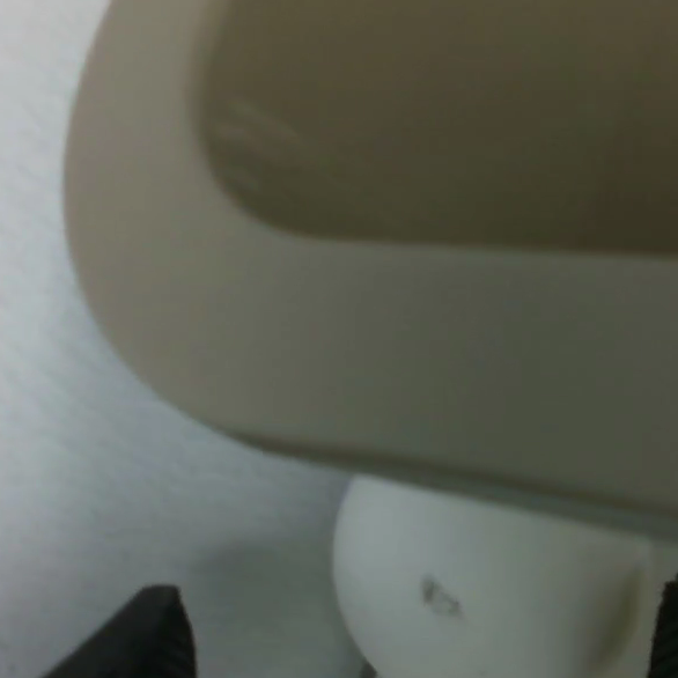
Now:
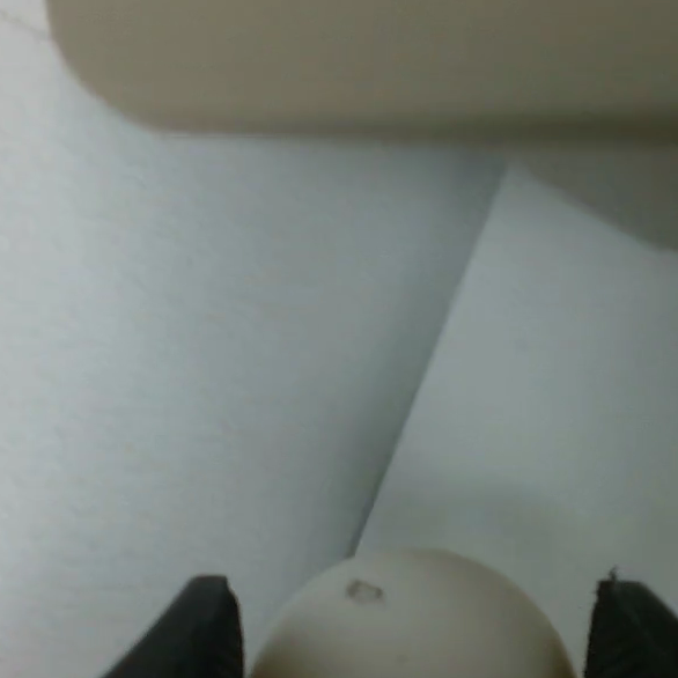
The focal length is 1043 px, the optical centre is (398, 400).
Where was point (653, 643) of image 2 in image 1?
on the gripper
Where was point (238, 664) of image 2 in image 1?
on the gripper
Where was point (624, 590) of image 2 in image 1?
on the gripper
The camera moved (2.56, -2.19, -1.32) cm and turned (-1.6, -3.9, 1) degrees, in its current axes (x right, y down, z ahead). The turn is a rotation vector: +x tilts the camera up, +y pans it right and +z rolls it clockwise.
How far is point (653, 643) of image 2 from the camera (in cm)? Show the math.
Same point in image 1: it moves with the camera, so can't triangulate
Depth ≈ 9.9 cm
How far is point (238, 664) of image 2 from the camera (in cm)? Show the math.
Same point in image 1: it moves with the camera, so can't triangulate
Depth ≈ 10.6 cm
